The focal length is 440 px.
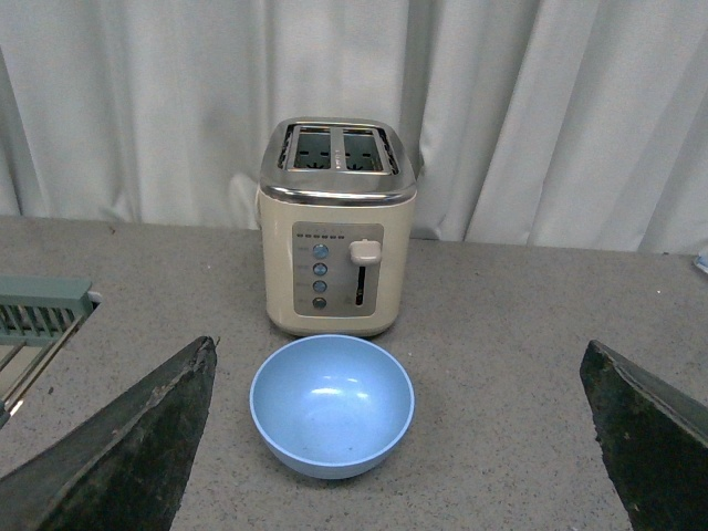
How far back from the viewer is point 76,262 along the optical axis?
1.986ft

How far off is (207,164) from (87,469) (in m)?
0.636

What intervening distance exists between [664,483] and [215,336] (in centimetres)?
46.8

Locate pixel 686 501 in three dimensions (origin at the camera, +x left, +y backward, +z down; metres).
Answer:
(-0.054, -0.071, 0.037)

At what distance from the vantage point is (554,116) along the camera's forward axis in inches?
22.89

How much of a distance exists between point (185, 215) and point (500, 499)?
0.591 m

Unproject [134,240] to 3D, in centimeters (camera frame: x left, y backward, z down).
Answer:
(33.0, -66.1, -4.7)

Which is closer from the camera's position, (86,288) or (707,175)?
(86,288)

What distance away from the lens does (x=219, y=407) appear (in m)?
0.415

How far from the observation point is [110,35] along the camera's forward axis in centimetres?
57.2

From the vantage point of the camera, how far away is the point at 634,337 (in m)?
0.536

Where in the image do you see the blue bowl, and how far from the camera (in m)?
(333, 406), 0.419 m

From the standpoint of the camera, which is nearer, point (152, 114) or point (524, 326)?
point (524, 326)

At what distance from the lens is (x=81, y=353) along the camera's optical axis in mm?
462

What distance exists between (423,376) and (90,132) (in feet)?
1.872

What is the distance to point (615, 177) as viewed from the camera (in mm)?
639

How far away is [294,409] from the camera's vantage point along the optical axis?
1.329 ft

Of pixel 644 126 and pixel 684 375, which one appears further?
pixel 644 126
